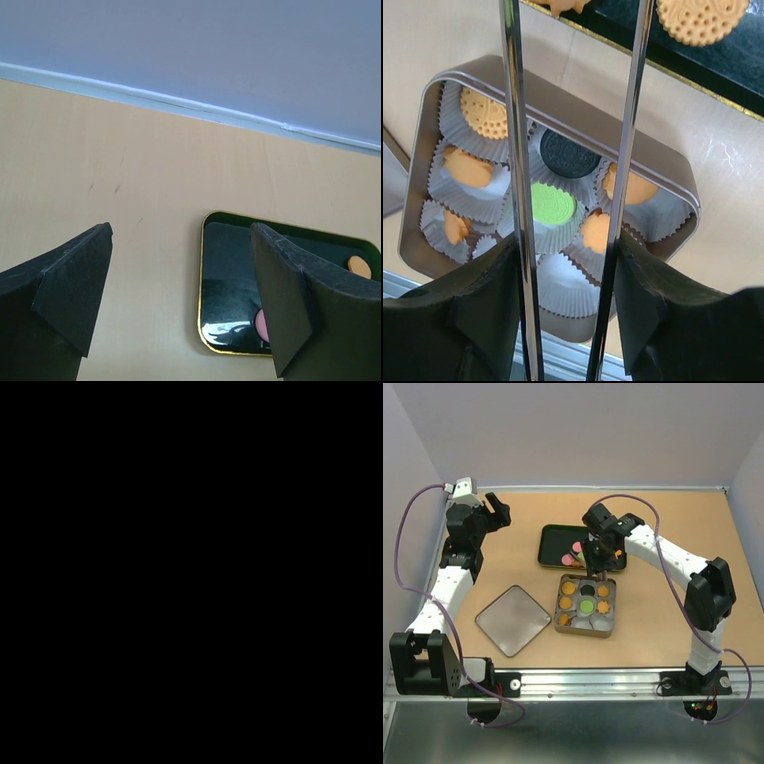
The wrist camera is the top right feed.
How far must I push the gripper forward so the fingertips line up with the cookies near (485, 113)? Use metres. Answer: ~0.108 m
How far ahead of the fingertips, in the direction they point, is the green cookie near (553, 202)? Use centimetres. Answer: ~8.0 cm
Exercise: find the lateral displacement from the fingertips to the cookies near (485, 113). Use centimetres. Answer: left by 6.3 cm
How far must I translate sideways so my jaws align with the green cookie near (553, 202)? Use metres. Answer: left by 0.017 m
